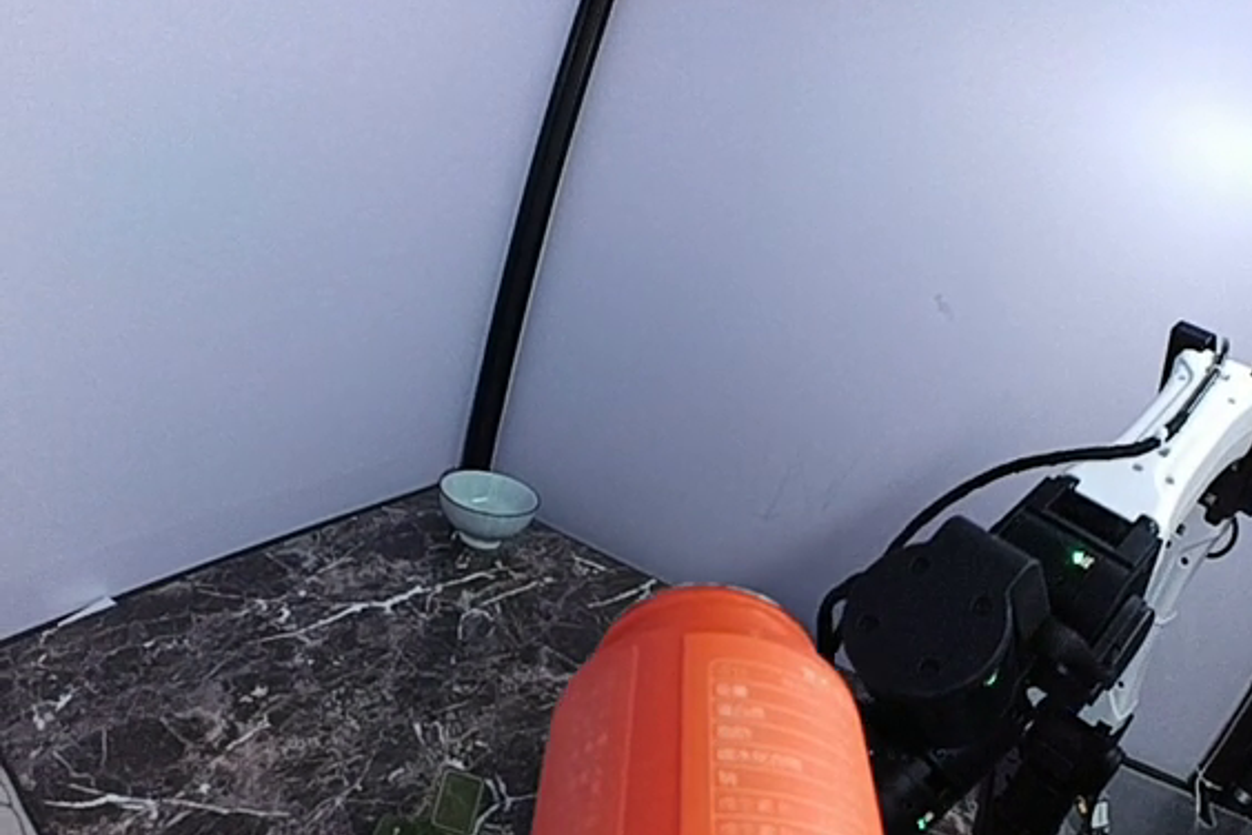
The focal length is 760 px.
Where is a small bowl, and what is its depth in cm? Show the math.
Position in the image: (491, 509)
Edge pixels: (445, 510), (536, 510)
Apparent size = 536 - 445 = 91 px
Actual size: about 9.8 cm
Distance = focal length * actual size / apparent size = 760 * 9.8 / 91 = 81.8 cm
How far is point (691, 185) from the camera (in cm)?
82.2
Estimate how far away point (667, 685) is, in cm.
10.1
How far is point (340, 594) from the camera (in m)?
0.651
